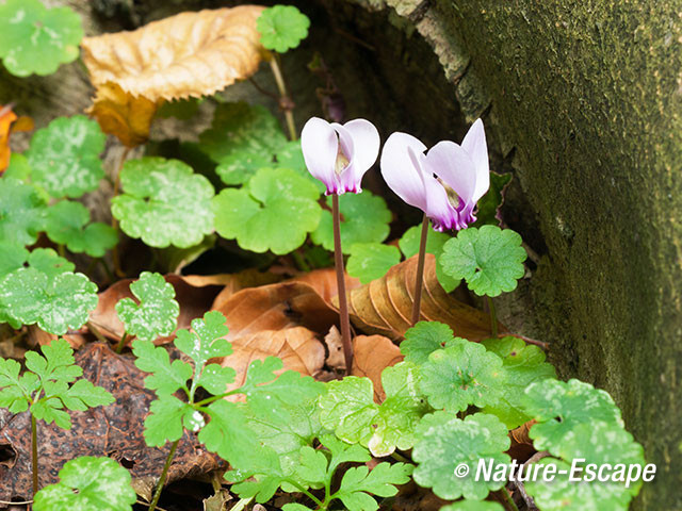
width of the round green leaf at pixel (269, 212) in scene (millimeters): 26
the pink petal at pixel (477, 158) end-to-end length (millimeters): 19
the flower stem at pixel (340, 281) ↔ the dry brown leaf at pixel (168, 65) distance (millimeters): 121
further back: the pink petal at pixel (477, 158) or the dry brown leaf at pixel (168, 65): dry brown leaf
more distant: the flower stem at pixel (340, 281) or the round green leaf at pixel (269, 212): round green leaf
